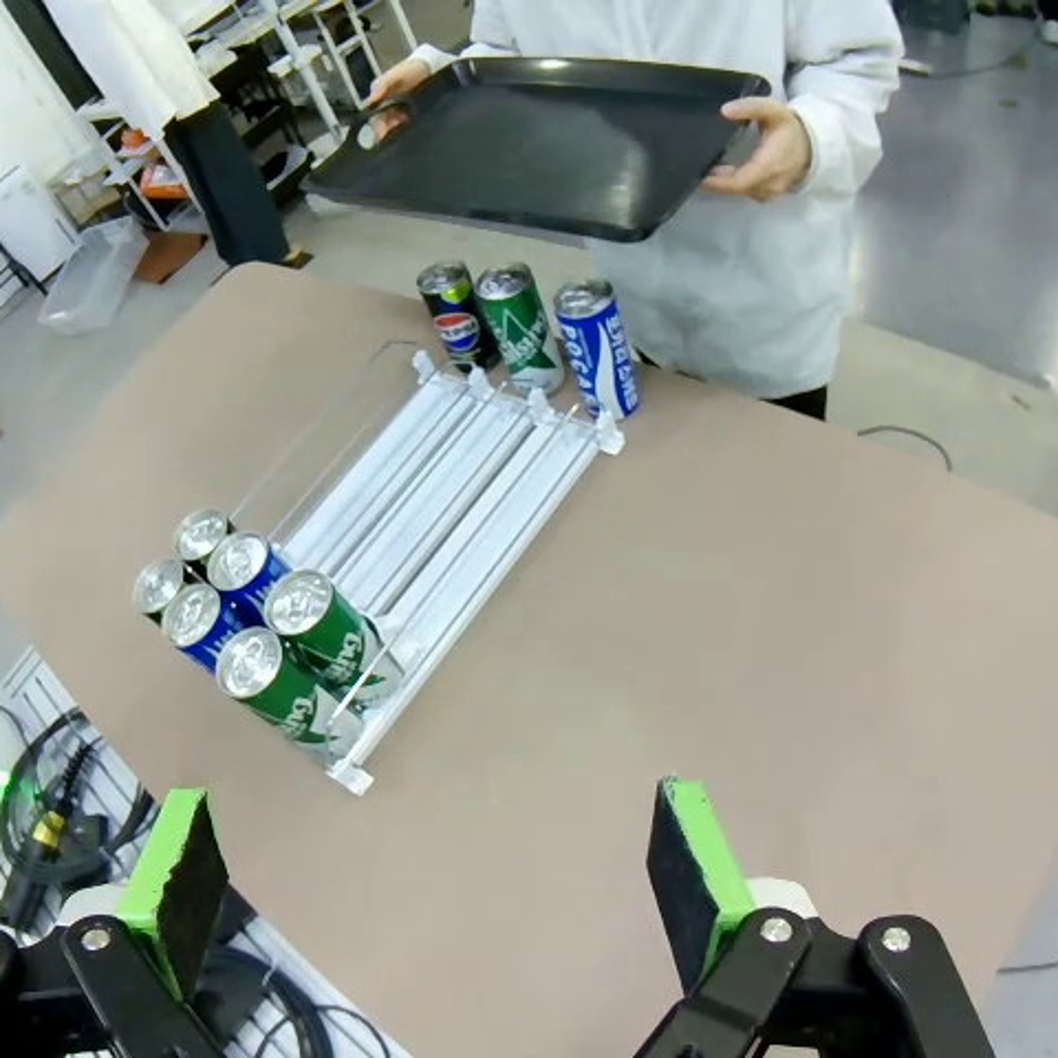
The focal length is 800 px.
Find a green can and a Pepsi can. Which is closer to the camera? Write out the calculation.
Green can: pixel (336, 640), depth ≈ 54.7 cm
Pepsi can: pixel (444, 285), depth ≈ 72.3 cm
Compare the depths: 54.7 < 72.3
Closer to the camera: green can
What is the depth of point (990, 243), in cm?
180.6
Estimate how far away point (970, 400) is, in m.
1.586
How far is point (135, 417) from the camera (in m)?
1.001
